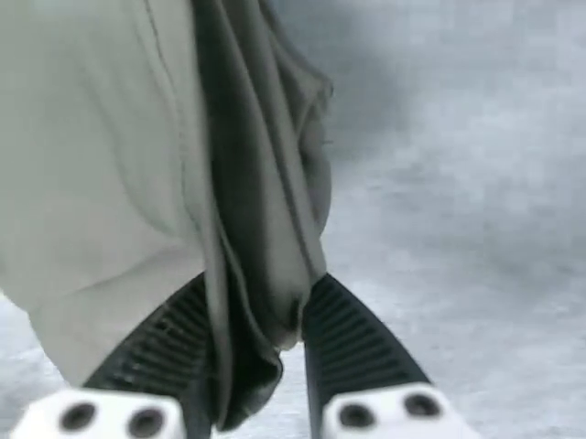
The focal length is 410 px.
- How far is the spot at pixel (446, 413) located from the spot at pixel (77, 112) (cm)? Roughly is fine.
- 16 centimeters
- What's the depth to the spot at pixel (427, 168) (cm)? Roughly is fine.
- 16 centimeters
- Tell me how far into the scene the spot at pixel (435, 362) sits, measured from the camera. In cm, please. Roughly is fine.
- 21 centimeters
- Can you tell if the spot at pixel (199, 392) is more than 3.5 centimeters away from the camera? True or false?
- True
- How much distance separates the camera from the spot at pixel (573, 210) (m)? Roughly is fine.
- 0.17 meters
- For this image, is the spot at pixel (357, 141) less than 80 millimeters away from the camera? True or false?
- False
